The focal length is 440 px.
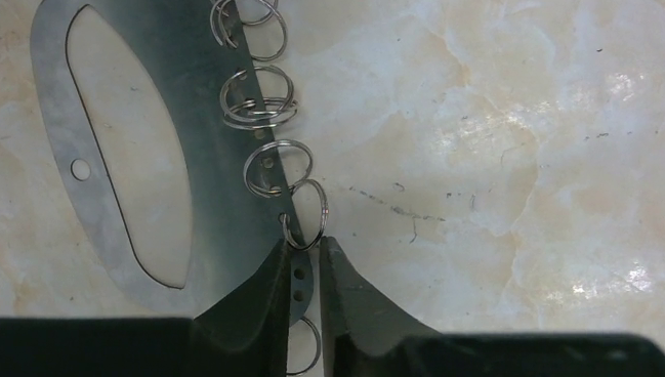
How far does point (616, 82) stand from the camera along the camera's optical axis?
0.134 meters

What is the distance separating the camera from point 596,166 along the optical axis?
139 mm

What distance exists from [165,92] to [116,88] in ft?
0.061

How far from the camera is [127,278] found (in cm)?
16.6

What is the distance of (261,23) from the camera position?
0.141 metres

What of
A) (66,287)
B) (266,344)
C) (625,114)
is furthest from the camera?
(66,287)

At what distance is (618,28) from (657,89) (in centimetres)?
2.1

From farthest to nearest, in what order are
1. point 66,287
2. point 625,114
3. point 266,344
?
point 66,287
point 625,114
point 266,344

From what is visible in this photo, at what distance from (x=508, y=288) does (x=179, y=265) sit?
0.382ft

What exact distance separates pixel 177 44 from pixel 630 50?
139 millimetres

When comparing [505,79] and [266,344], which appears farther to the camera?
[505,79]

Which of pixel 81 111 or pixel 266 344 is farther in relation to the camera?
pixel 81 111

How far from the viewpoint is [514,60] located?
5.34 inches

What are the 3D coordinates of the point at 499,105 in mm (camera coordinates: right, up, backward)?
(51, 26, -139)

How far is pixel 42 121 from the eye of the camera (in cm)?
15.6

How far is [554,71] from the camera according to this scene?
0.135 metres

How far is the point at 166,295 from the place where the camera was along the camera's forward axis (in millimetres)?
165

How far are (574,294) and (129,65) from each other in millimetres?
168

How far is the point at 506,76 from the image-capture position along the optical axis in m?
0.137

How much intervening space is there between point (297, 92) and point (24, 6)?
0.102 m

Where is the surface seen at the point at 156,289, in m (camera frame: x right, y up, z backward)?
(-0.068, -0.039, -0.165)

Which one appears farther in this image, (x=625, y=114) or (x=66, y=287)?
(x=66, y=287)

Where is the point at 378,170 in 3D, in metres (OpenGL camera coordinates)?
(0.015, 0.006, -0.147)
